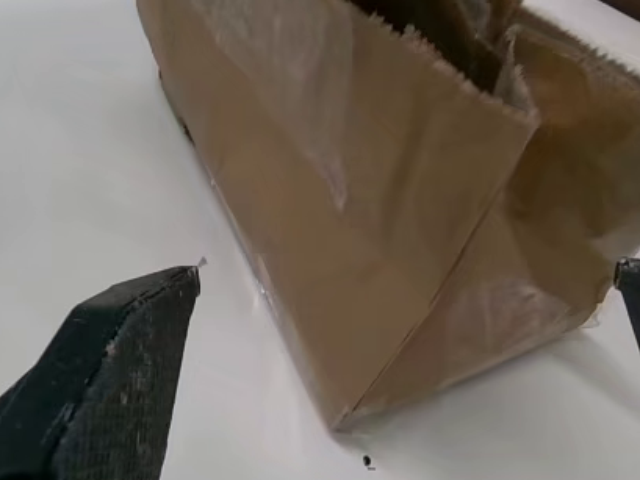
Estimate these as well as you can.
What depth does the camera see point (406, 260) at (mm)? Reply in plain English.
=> About 133 millimetres from the camera.
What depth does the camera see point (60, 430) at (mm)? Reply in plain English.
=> About 61 millimetres from the camera.
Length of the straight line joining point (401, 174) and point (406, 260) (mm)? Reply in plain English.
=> ~21 millimetres
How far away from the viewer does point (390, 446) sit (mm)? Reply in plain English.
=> 187 millimetres, roughly.
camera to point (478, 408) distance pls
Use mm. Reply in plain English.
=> Roughly 199 millimetres from the viewpoint.
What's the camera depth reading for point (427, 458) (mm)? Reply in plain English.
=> It's 186 millimetres away.
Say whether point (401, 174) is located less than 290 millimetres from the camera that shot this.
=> Yes.
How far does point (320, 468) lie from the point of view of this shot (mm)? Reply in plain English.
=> Roughly 181 millimetres from the viewpoint.
